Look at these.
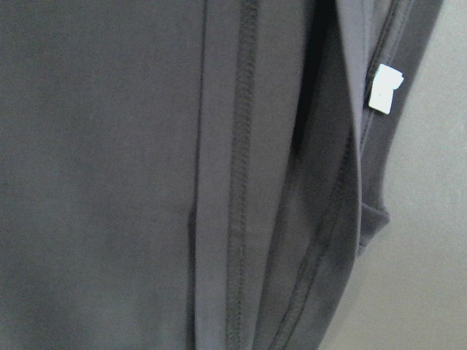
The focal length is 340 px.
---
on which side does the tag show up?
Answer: right
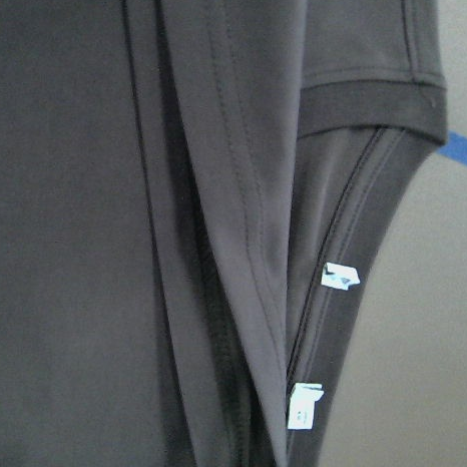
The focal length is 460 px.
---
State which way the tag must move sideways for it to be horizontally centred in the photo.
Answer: left
